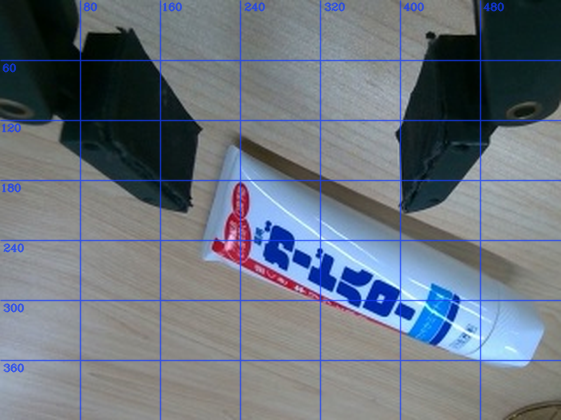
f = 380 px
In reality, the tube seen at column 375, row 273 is 3.9 centimetres wide.
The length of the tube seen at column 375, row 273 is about 15.3 centimetres.
